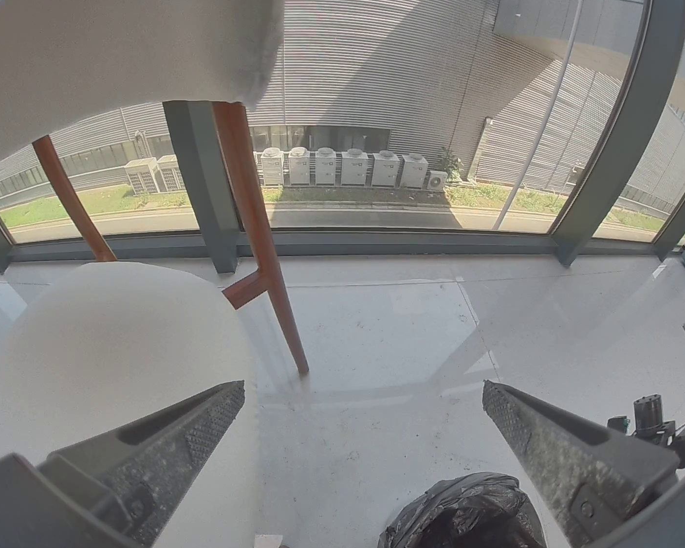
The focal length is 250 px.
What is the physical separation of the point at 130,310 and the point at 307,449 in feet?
1.591

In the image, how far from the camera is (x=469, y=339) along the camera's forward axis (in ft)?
2.425

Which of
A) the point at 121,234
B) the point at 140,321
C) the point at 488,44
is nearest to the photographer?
the point at 140,321

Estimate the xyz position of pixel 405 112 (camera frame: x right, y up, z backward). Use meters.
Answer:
(0.167, 0.433, -0.589)

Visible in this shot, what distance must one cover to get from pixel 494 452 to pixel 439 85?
965 millimetres

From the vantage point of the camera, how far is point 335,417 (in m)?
0.572

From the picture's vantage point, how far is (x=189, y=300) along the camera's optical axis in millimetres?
250

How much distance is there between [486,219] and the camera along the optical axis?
2.981ft

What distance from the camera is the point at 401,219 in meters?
0.888

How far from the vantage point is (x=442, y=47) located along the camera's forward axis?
45.6 centimetres

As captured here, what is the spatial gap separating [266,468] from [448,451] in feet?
1.405

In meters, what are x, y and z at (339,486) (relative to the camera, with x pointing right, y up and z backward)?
(-0.011, -0.467, -0.462)

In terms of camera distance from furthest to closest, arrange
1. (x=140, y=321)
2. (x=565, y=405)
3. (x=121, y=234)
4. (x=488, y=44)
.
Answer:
1. (x=121, y=234)
2. (x=565, y=405)
3. (x=488, y=44)
4. (x=140, y=321)

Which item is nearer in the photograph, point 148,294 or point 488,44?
point 148,294

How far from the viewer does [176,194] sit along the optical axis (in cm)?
78.4

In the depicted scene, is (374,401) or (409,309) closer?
(374,401)

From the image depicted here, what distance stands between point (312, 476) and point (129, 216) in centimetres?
107.3

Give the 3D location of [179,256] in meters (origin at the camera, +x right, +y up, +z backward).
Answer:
(-0.620, 0.060, -0.872)

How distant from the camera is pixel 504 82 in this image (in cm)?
51.2

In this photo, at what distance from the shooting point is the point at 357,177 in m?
0.755

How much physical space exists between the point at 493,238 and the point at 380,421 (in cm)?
88.7

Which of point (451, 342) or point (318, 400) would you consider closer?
point (318, 400)

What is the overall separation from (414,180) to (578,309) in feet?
3.007
